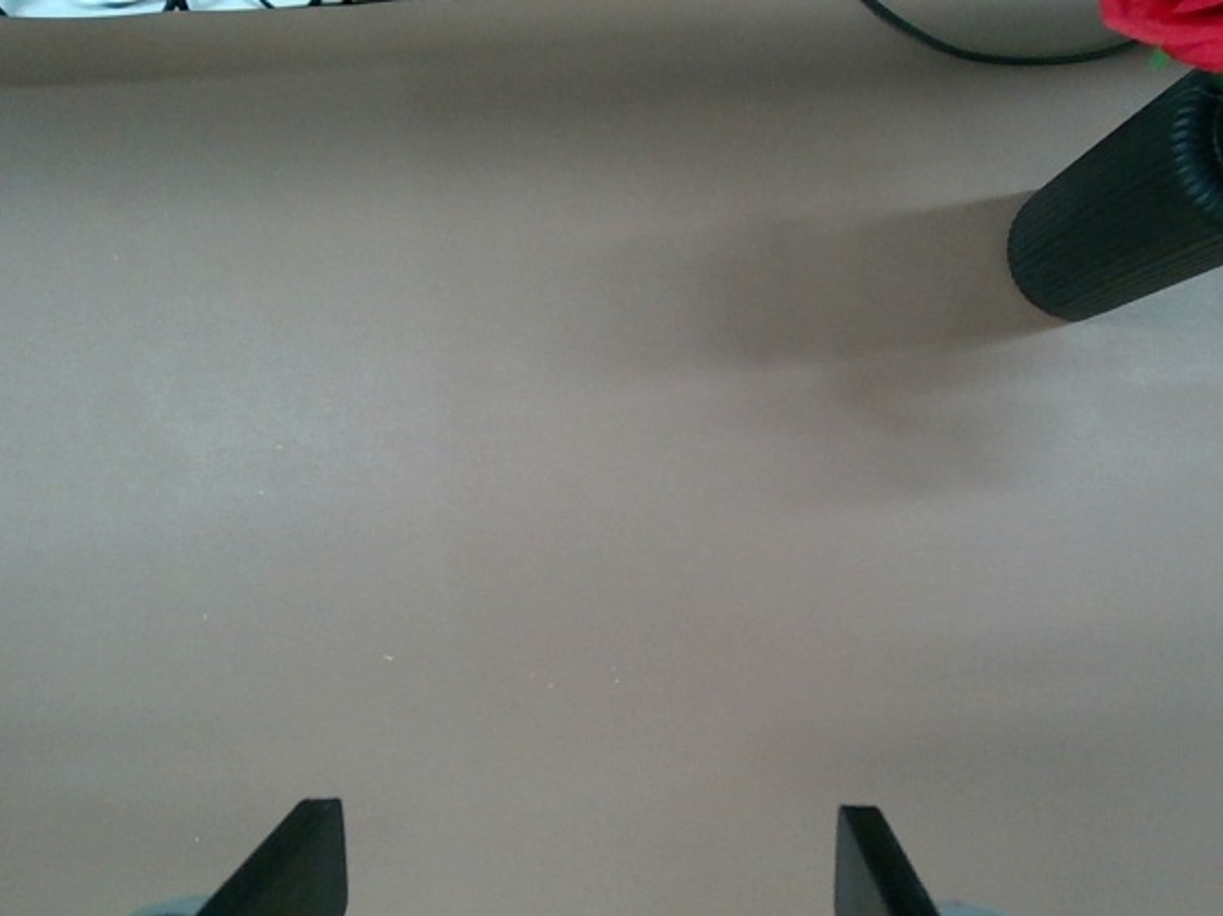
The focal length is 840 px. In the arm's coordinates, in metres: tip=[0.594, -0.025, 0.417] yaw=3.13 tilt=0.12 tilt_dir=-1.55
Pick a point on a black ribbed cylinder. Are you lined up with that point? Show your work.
Black ribbed cylinder: pixel (1163, 204)
Spot straight below the gripper: (635, 608)
Gap right in the image ≈ 0.268 m
Gap up in the image ≈ 0.215 m
Image right, in the arm's axes = (cos(yaw), sin(yaw)) = (cos(3.13), sin(3.13)) = (-1.000, 0.012)
Image up, in the arm's axes = (-sin(yaw), cos(yaw)) = (-0.012, -1.000)
Move = gap right * image right + gap up * image up = 0.268 * (-1.000, 0.012) + 0.215 * (-0.012, -1.000) = (-0.271, -0.212) m
Goal = tip + move = (0.594, -0.025) + (-0.271, -0.212) = (0.323, -0.237) m
Length of the move = sqrt((-0.271)^2 + (-0.212)^2) = 0.344 m
Lined up (within 0.02 m)? 0.344 >= 0.02, so no
